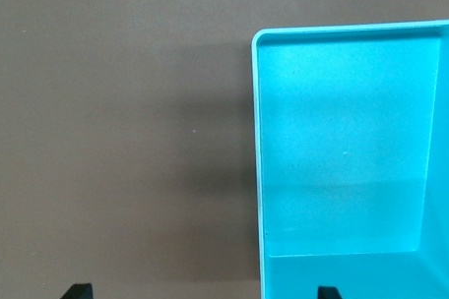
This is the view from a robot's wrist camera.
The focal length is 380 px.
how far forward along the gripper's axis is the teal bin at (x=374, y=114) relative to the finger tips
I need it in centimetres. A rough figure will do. roughly 33 cm
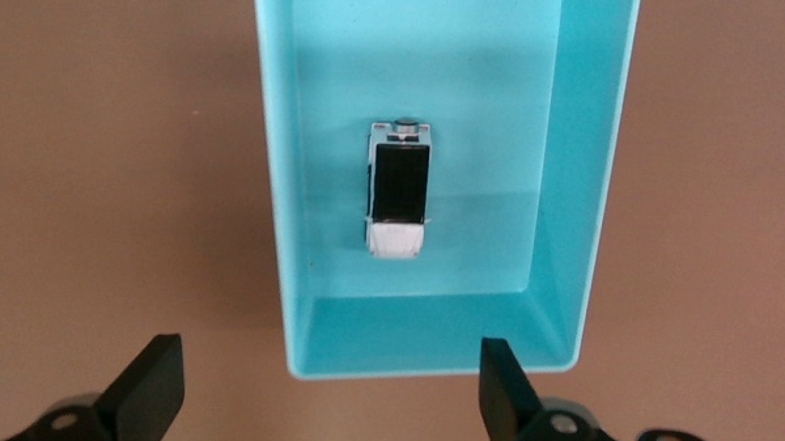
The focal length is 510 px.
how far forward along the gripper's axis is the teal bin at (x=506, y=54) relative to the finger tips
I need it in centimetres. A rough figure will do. roughly 27 cm
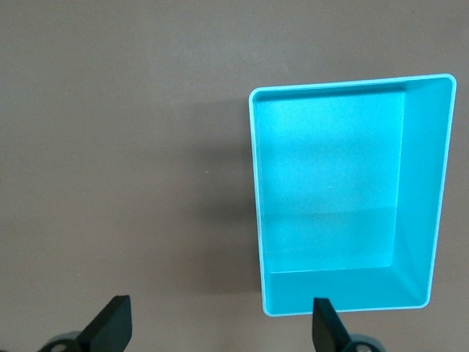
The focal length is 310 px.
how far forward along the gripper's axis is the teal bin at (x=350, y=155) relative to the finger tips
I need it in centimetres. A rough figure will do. roughly 33 cm
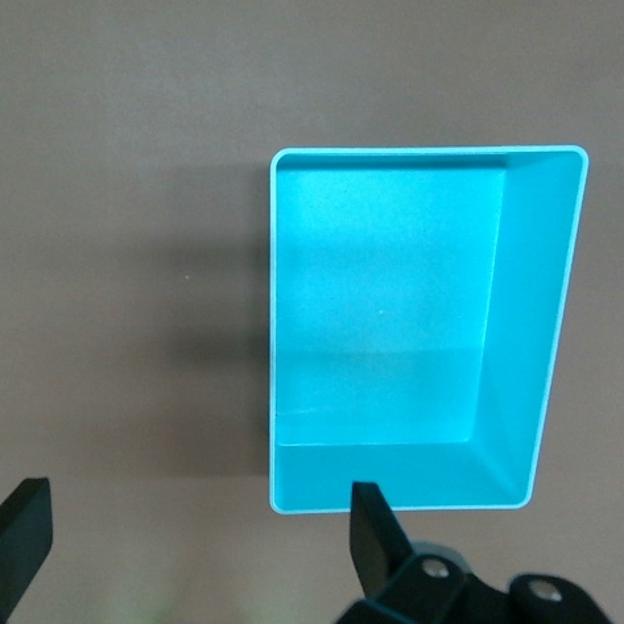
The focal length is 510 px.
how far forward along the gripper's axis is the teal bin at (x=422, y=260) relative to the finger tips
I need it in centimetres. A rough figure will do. roughly 35 cm
